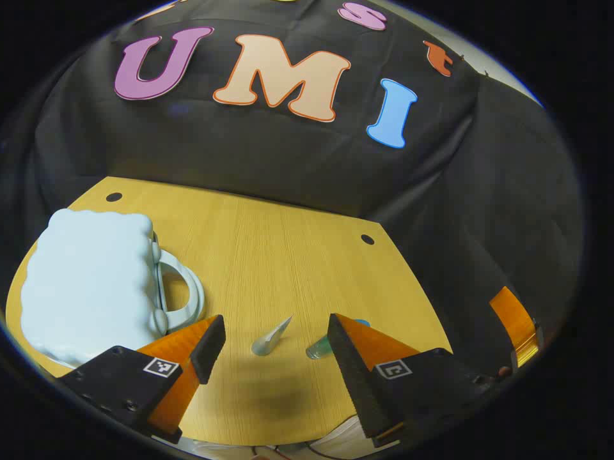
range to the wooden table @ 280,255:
46.9 cm.
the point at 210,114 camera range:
44.2 cm.
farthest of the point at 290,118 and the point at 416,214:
The point at 416,214.
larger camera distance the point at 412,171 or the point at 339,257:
The point at 412,171.
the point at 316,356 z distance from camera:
28.1 cm.
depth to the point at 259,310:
33.4 cm.
